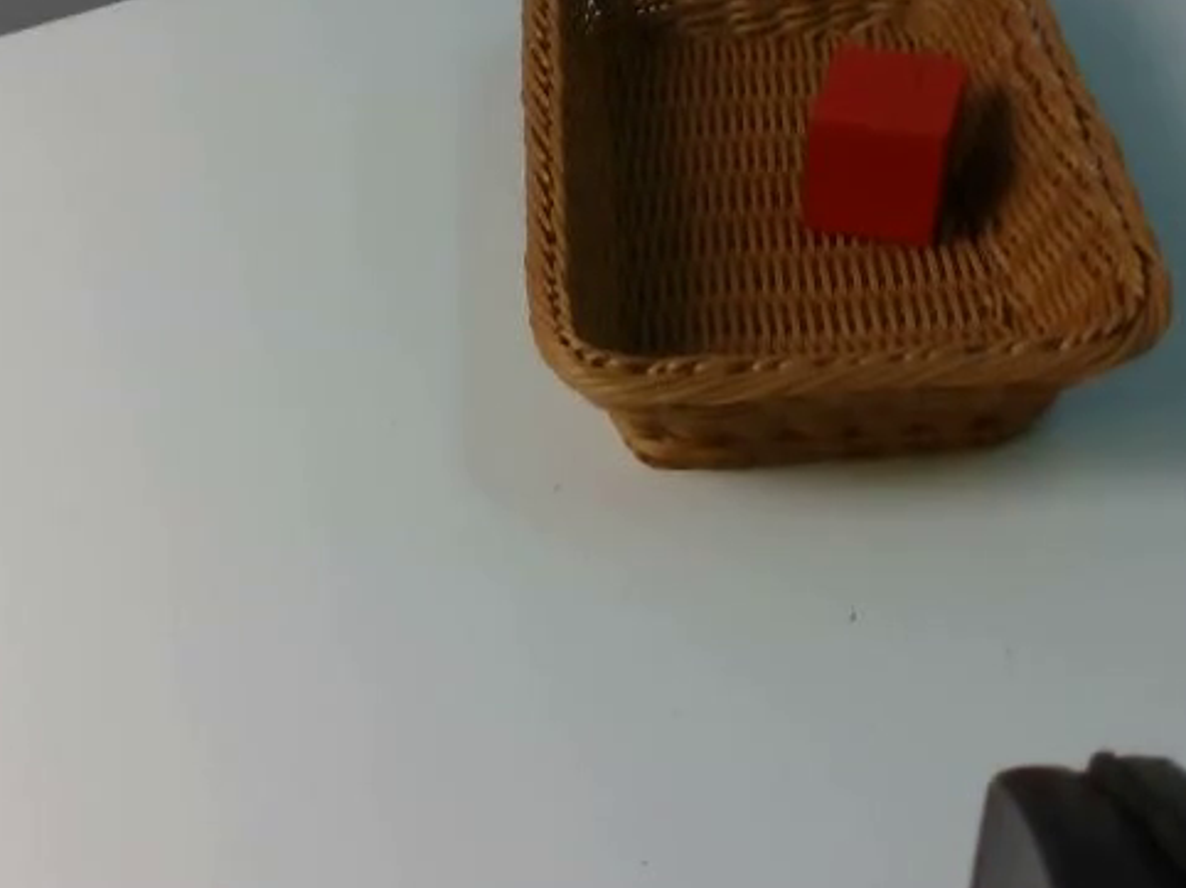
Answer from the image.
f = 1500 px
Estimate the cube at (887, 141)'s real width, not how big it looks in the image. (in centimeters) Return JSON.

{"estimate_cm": 5.1}

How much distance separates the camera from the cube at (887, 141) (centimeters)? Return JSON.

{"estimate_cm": 55.5}

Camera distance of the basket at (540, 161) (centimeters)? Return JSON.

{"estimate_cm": 54.2}

